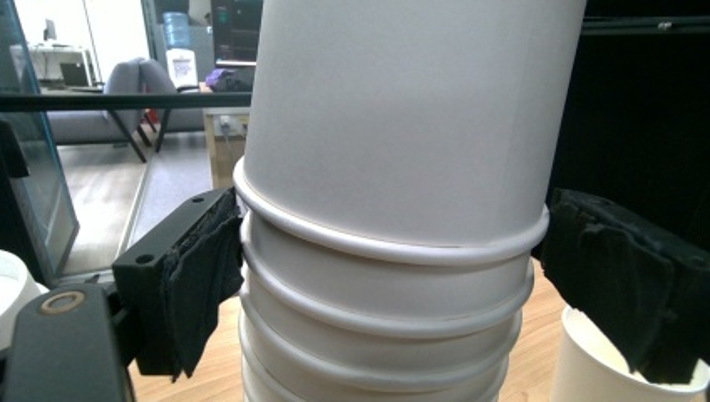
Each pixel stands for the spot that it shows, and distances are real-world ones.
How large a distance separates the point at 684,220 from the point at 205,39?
4129 mm

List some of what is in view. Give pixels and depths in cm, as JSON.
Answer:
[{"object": "ribbed rims", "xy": [385, 283], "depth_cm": 6.5}]

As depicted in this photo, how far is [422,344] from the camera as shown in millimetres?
69

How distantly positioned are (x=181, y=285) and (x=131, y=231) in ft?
7.025

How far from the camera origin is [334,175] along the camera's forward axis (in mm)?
62

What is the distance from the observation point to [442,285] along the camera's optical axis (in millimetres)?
65

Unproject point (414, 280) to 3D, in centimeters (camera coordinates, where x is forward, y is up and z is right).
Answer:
(6.4, -1.4, 1.1)

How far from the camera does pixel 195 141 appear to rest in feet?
11.759

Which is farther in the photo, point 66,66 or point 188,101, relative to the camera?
point 66,66

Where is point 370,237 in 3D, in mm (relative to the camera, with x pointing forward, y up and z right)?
(62, -6, 3)

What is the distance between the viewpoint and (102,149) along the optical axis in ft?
10.408

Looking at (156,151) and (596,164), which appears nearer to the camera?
(596,164)

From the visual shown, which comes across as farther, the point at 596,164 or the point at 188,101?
the point at 596,164

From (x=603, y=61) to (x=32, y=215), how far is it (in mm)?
1954

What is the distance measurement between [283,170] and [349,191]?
1.4cm

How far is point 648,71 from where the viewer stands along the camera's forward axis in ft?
3.357

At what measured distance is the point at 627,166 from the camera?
3.559ft

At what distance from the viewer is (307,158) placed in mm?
63
